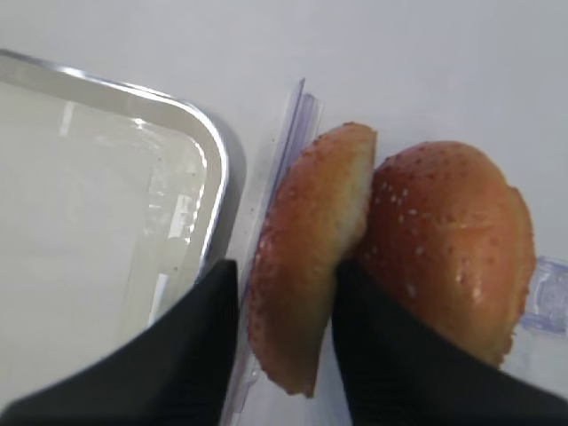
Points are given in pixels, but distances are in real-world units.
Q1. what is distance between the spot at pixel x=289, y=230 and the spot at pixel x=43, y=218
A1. 132 mm

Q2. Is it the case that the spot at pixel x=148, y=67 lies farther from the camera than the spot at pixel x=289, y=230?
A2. yes

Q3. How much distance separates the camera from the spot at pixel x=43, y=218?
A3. 187 mm

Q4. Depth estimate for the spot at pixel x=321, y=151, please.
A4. 114 mm

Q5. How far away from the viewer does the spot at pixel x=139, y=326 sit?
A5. 194 mm

